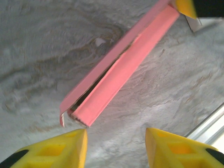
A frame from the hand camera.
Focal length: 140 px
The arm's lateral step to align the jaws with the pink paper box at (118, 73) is 4 millimetres right.
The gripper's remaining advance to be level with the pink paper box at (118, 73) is 67 millimetres.
